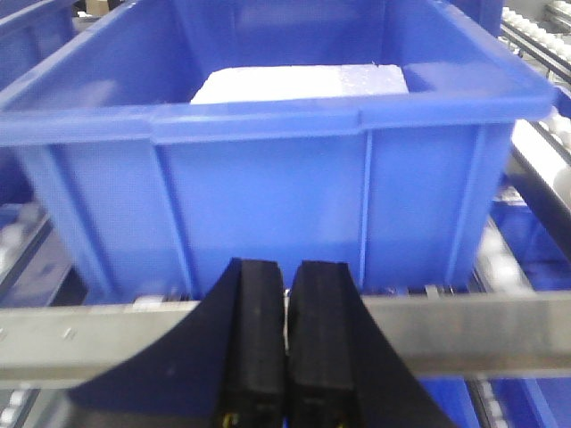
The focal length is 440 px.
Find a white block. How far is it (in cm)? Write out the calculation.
Position in the image: (299, 82)
Edges: (202, 86), (404, 77)
Size in pixels = sqrt((404 - 202)**2 + (86 - 77)**2) = 202 px
Real size ~ 24.4 cm
Depth = focal length * real size / size in pixels = 440 * 24.4 / 202 = 53.1 cm
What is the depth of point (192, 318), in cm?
8.8
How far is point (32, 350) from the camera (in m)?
0.33
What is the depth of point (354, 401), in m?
0.07
